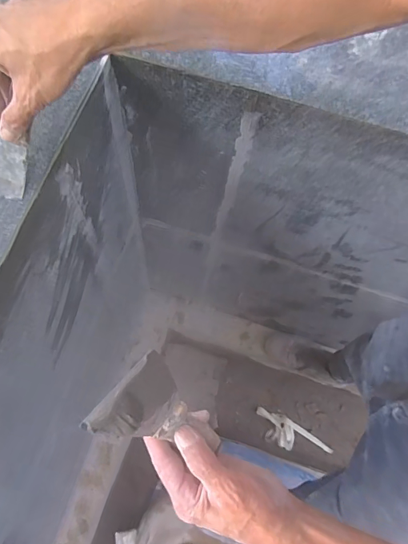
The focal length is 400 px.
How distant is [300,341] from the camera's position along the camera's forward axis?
1.41 m

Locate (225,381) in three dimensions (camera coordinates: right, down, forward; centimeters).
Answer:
(7.9, 41.1, 150.6)

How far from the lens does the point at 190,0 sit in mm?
305

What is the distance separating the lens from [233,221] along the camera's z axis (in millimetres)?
802

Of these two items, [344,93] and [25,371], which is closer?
[344,93]

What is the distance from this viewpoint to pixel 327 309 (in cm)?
107.9

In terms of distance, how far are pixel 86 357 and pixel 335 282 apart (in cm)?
72.1

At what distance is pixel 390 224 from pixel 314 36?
403 millimetres

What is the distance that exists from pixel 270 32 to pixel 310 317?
0.94 meters

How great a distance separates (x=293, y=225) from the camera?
75.3 centimetres

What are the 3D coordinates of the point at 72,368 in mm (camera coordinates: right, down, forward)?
(-381, 278, 1136)

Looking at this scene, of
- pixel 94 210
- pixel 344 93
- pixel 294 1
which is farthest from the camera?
pixel 94 210

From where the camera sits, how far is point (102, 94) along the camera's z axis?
0.53 metres

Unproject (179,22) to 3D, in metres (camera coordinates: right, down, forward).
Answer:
(-0.019, -0.192, 0.319)

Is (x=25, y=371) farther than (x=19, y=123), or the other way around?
(x=25, y=371)

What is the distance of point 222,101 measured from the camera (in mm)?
529

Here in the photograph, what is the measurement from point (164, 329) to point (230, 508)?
105.9 cm

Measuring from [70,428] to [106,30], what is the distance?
113.5cm

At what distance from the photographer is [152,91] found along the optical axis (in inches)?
21.39

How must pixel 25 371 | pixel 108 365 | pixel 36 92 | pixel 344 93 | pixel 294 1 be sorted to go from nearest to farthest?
pixel 294 1 < pixel 36 92 < pixel 344 93 < pixel 25 371 < pixel 108 365

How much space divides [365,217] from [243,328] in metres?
0.85

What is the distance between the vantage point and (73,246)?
22.48 inches

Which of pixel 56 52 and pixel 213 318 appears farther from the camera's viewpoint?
pixel 213 318
